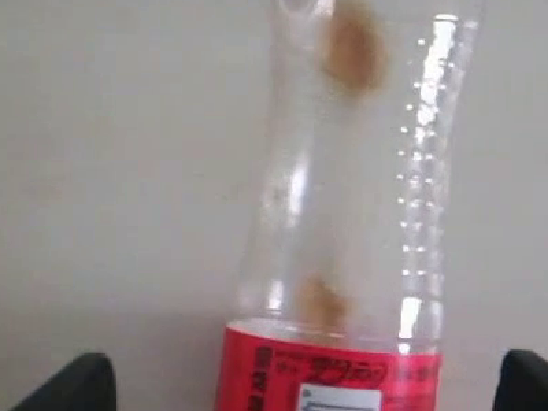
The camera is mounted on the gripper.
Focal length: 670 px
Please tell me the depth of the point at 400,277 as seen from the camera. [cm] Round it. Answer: 22 cm
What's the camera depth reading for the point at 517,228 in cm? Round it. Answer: 22 cm
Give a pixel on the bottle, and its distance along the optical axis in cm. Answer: 341,330, 22 cm
